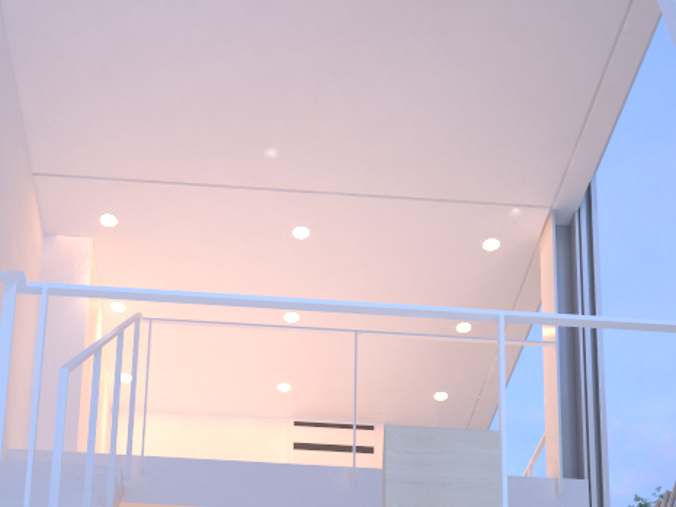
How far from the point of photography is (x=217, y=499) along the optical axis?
377cm

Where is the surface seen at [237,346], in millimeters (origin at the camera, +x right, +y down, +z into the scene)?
(-399, 336, 5154)

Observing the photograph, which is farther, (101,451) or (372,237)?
(101,451)

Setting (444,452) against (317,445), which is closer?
(444,452)

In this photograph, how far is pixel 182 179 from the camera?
4.46 metres

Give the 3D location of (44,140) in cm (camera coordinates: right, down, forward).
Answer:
(-94, -34, 433)

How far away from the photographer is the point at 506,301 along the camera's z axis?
4944mm

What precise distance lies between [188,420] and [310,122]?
1.69 metres

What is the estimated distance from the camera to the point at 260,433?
5.49 metres

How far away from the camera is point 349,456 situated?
545cm

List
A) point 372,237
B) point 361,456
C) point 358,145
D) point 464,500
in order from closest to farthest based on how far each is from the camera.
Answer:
point 464,500
point 358,145
point 372,237
point 361,456

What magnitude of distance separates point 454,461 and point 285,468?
6.45 ft

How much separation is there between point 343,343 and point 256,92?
4.09ft

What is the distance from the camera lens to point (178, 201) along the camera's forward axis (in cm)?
454

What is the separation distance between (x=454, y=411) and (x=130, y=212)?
5.65 feet

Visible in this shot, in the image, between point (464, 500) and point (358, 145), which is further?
point (358, 145)

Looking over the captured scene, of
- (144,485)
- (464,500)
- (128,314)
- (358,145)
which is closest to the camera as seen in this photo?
(464,500)

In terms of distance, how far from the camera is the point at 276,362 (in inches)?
206

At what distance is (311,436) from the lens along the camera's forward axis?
18.0ft

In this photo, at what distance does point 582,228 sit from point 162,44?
150 centimetres

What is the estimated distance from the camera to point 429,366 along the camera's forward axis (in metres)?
5.26

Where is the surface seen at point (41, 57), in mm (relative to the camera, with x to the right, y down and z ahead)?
(-876, -529, 4097)

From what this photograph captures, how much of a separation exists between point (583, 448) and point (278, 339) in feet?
5.01
